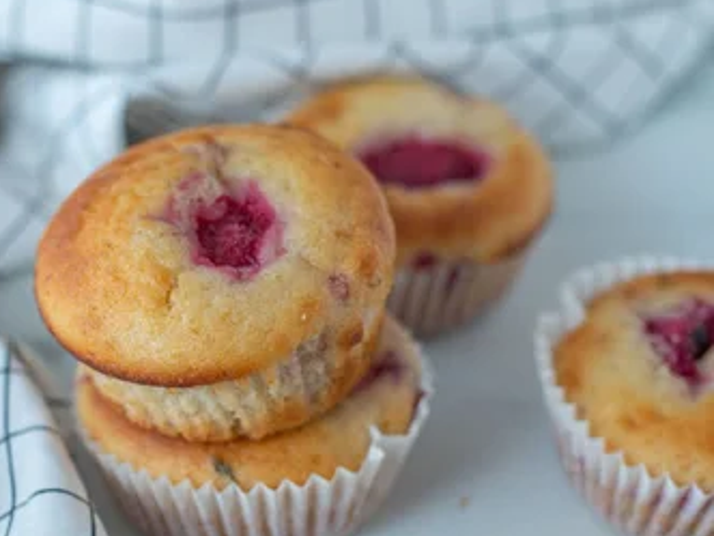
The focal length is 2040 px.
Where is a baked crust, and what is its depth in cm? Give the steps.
Location: (205, 306)
Endpoints: (37, 289), (390, 229)
Apparent size = √((390 − 37)² + (289 − 229)²) = 358 px
Actual size ≈ 7.2 cm
Distance from the camera = focal length × actual size ÷ apparent size = 2040 × 7.2 ÷ 358 = 41.0 cm
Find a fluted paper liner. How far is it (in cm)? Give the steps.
Location: (261, 504)
Endpoints: (136, 522), (394, 478)
Apparent size = √((394 − 136)² + (522 − 478)²) = 262 px
Actual size ≈ 5.5 cm
Distance from the camera = focal length × actual size ÷ apparent size = 2040 × 5.5 ÷ 262 = 42.8 cm
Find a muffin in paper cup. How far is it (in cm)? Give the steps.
Location: (239, 468)
Endpoints: (119, 498), (416, 438)
Apparent size = √((416 − 119)² + (498 − 438)²) = 303 px
Actual size ≈ 6.4 cm
Distance from the camera = focal length × actual size ÷ apparent size = 2040 × 6.4 ÷ 303 = 43.1 cm
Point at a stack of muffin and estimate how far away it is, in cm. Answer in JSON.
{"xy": [235, 341], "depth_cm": 40.3}
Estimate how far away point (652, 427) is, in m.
0.429
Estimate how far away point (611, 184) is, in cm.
54.5
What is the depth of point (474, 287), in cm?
48.2
